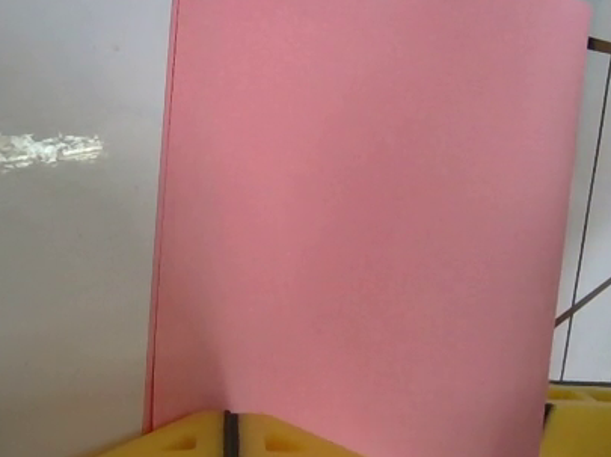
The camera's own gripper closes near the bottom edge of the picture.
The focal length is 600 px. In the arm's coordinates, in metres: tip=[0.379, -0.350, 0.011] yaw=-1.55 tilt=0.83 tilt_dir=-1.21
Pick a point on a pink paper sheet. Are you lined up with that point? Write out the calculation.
Pink paper sheet: pixel (367, 165)
Where the gripper would land if lowered vertically: (216, 434)
Gap right in the picture ≈ 0.036 m
Gap up in the picture ≈ 0.041 m
Picture right, in the arm's axes = (cos(yaw), sin(yaw)) = (cos(-1.55), sin(-1.55)) = (0.021, -1.000)
Picture up, in the arm's axes = (-sin(yaw), cos(yaw)) = (1.000, 0.021)
Move = gap right × picture right + gap up × picture up = 0.036 × (0.021, -1.000) + 0.041 × (1.000, 0.021) = (0.042, -0.035) m
Goal = tip + move = (0.379, -0.350) + (0.042, -0.035) = (0.421, -0.385) m
Distance to move = √(0.042² + (-0.035)²) = 0.055 m
Lined up (within 0.02 m)? 0.055 ≥ 0.02, so no
